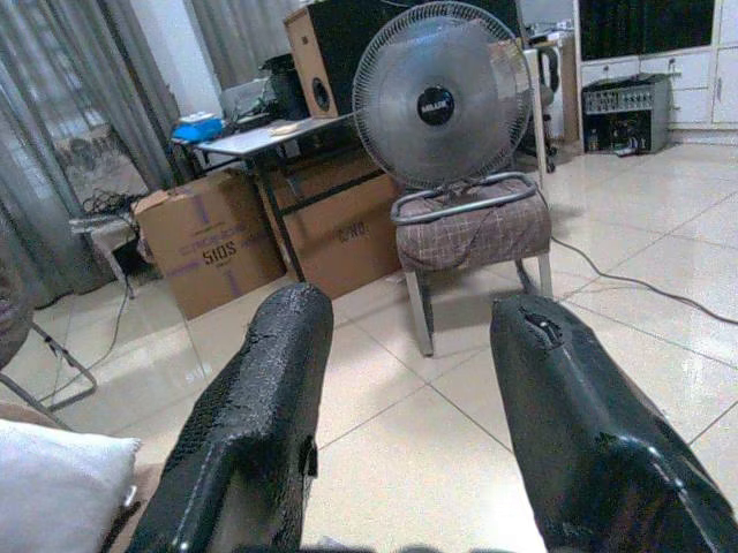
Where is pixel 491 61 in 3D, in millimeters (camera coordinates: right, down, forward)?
(304, -543, 1192)

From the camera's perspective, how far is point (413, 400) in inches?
50.36

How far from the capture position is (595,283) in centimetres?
151.1

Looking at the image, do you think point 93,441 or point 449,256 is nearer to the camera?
point 93,441

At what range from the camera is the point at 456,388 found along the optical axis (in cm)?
127.5

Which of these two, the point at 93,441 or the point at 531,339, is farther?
the point at 93,441

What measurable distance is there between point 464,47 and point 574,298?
816mm

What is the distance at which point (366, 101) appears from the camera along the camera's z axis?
1238mm

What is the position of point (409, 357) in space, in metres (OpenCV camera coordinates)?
(0.115, 0.250, 1.436)

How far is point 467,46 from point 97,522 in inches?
48.11

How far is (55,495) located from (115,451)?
0.101 meters

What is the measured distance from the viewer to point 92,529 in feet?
2.088

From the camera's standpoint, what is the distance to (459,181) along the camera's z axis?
1.427 meters

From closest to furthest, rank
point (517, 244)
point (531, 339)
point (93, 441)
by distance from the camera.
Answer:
point (531, 339), point (93, 441), point (517, 244)

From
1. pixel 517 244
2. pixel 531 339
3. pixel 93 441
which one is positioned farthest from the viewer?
pixel 517 244

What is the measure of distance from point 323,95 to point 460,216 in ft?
2.196

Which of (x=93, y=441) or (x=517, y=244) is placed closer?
(x=93, y=441)

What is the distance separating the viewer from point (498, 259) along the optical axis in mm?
1216

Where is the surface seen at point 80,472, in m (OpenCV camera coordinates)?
(-0.406, 0.275, 0.655)

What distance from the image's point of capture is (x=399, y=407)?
1271 mm

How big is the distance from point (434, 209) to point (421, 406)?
0.539m

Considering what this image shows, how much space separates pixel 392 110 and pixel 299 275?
647mm

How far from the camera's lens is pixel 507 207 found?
47.40 inches
